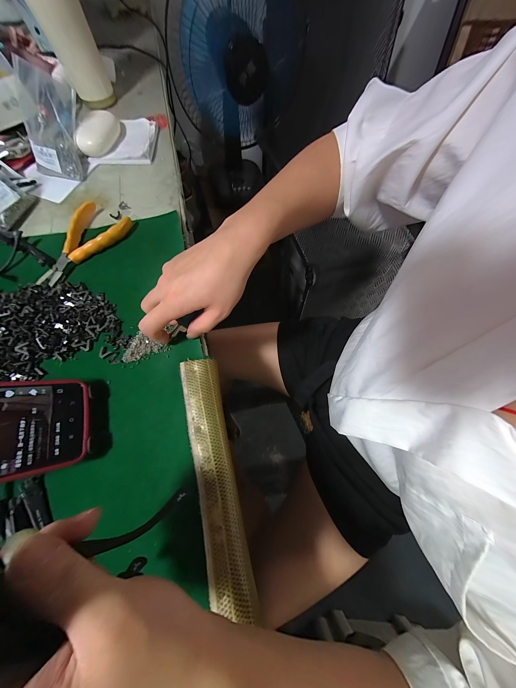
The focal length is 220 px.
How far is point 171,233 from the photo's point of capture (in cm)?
32.2

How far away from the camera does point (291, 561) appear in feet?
1.16

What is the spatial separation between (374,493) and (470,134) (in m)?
0.45

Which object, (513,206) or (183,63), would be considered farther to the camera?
(183,63)

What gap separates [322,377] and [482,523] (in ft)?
0.80

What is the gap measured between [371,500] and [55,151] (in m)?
0.75

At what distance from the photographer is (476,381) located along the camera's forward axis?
14.9cm

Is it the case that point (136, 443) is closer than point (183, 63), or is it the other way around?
point (136, 443)

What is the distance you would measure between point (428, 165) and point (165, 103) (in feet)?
1.80

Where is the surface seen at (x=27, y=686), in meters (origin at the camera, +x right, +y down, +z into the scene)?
(-0.087, 0.130, 0.083)

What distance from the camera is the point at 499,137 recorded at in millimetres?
137

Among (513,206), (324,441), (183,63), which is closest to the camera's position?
(513,206)

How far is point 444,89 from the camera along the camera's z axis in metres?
0.17

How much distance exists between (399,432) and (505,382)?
0.08m

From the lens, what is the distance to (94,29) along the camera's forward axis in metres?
0.62

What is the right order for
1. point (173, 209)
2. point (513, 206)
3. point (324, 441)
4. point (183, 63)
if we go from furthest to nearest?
point (183, 63) → point (324, 441) → point (173, 209) → point (513, 206)

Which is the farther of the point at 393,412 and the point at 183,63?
the point at 183,63

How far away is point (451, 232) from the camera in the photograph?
156 millimetres

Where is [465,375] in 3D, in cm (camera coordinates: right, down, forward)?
(14.6, 2.2, 15.4)

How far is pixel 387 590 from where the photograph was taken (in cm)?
78.9

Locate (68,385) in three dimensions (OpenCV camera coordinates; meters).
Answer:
(-0.191, 0.041, 0.220)

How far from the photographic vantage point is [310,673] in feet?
0.44

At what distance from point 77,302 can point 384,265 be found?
968mm
